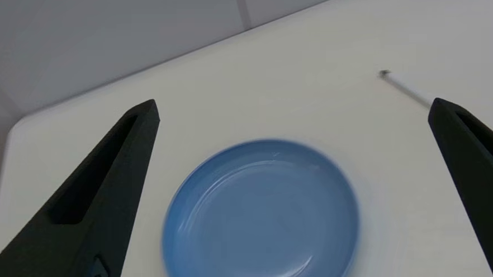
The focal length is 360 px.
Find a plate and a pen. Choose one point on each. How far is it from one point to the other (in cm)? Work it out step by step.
Plate: pixel (260, 225), depth ≈ 37.7 cm
Pen: pixel (405, 88), depth ≈ 47.1 cm
Gap across the image ≈ 24.1 cm
Depth gap = 47.1 - 37.7 = 9.4 cm
Distance = sqrt(gap across the image^2 + depth gap^2) = sqrt(24.1^2 + 9.4^2) = 25.9 cm
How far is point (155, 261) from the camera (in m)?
0.379
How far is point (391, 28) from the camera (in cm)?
55.8
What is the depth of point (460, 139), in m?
0.103
